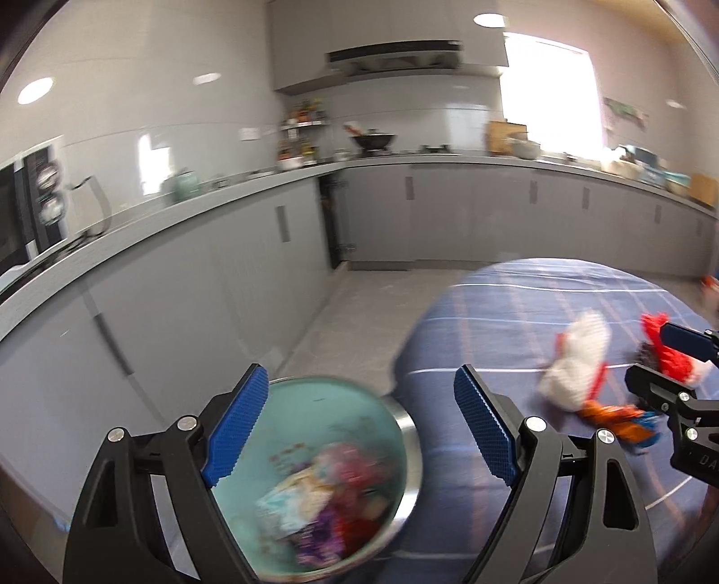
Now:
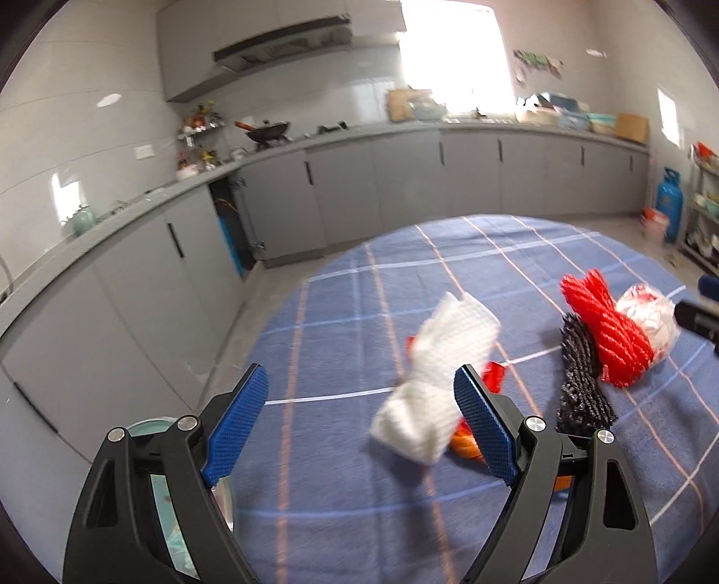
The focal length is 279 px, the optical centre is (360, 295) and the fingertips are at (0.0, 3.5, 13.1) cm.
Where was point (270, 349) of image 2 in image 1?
[441, 331]
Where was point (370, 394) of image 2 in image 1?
[525, 371]
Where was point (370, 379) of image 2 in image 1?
[524, 362]
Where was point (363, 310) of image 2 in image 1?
[508, 315]
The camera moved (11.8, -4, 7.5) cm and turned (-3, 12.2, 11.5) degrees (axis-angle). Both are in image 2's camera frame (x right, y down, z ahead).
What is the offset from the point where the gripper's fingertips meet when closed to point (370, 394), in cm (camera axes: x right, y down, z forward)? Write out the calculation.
Match in image 1: (525, 371)
Lens distortion: too large to triangulate
Depth ≈ 20.2 cm
Right of the camera ≈ 0.8 cm
Down from the camera ≈ 7.5 cm
From the fingertips = (right, down, depth) − fingertips = (0.8, 7.5, 20.2) − (0.0, 3.5, 13.1) = (0.8, 4.0, 7.1) cm
Between the fingers? no
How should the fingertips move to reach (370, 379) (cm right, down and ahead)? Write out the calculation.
Match in image 1: (524, 362)
Lens distortion: too large to triangulate
Depth ≈ 21.4 cm
Right of the camera ≈ 0.9 cm
Down from the camera ≈ 6.7 cm
From the fingertips = (right, down, depth) − fingertips = (0.9, 6.7, 21.4) − (0.0, 3.5, 13.1) = (0.9, 3.2, 8.3) cm
Between the fingers? no
